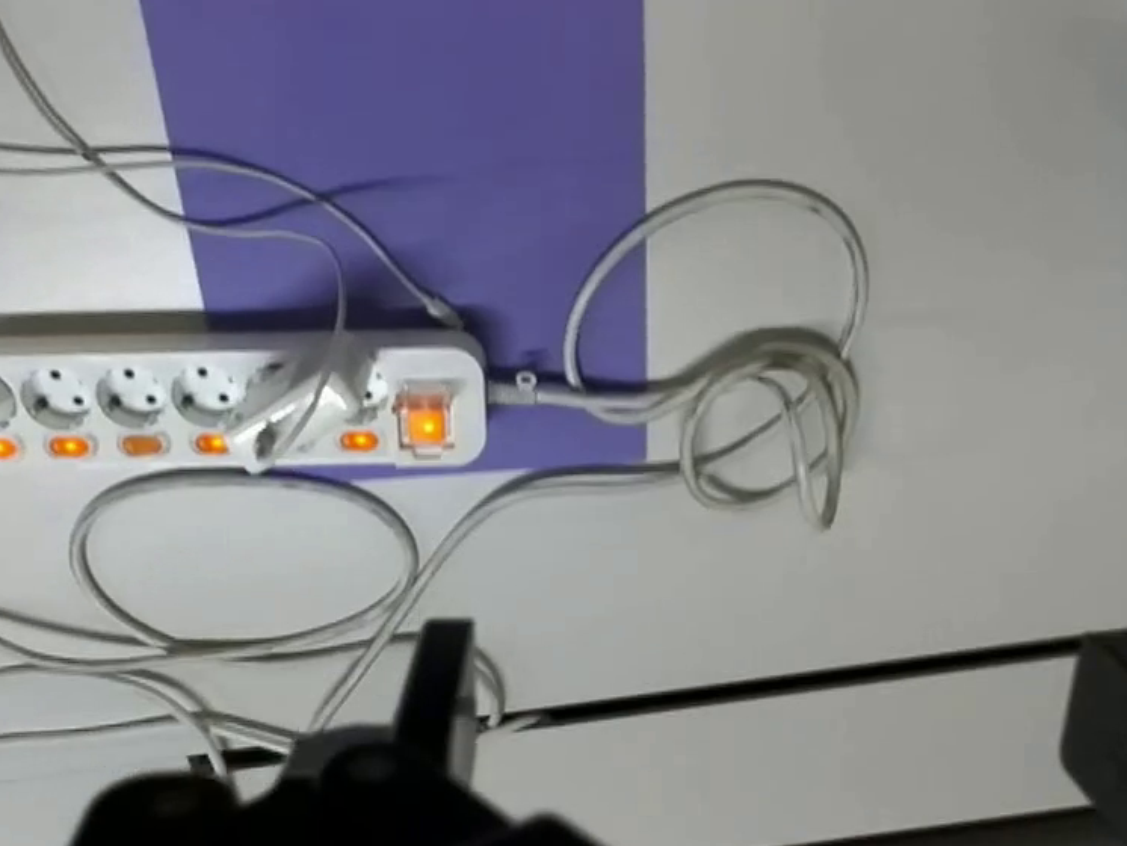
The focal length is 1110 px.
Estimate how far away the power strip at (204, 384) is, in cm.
64.8
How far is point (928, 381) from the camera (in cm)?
69.9
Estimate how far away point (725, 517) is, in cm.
73.9
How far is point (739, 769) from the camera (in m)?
0.85
